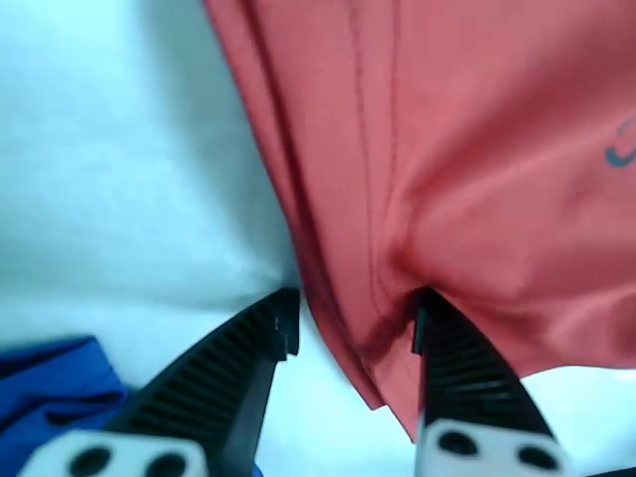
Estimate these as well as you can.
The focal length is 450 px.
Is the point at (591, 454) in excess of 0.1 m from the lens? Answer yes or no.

yes

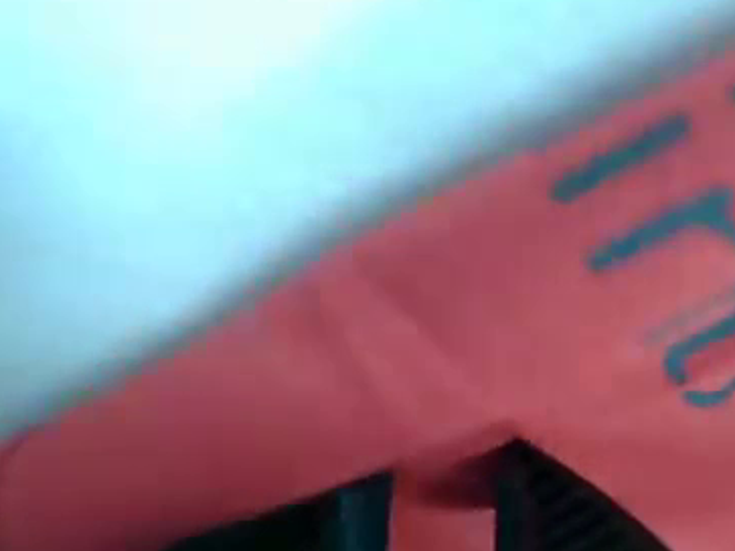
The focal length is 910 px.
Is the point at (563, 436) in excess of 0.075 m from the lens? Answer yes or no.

yes

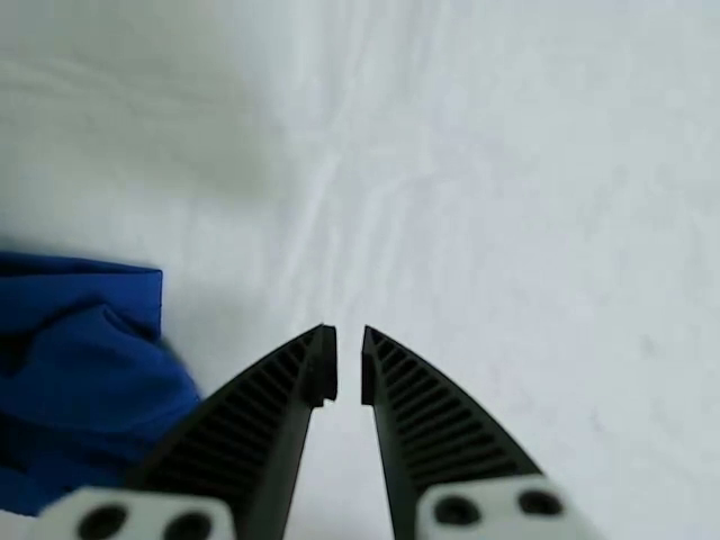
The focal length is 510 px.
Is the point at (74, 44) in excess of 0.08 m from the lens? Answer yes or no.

yes

